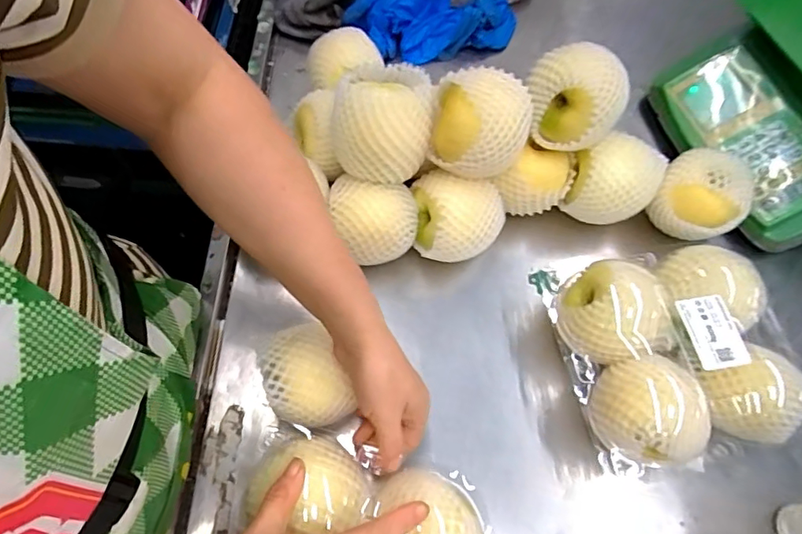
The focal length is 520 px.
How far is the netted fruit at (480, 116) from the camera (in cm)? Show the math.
Edge pixels: (481, 66), (481, 179)
True span ≈ 10.1 cm
Span in pixels = 179 − 66 = 113 px
Depth = focal length × true span ÷ span in pixels = 520 × 10.1 ÷ 113 = 46.5 cm
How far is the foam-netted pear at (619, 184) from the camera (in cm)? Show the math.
Edge pixels: (627, 134), (591, 225)
True span ≈ 9.9 cm
Span in pixels = √((627 − 591)² + (225 − 134)²) = 98 px
Depth = focal length × true span ÷ span in pixels = 520 × 9.9 ÷ 98 = 52.5 cm
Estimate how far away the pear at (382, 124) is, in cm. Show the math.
Edge pixels: (387, 66), (387, 185)
True span ≈ 10.6 cm
Span in pixels = 185 − 66 = 119 px
Depth = focal length × true span ÷ span in pixels = 520 × 10.6 ÷ 119 = 46.3 cm
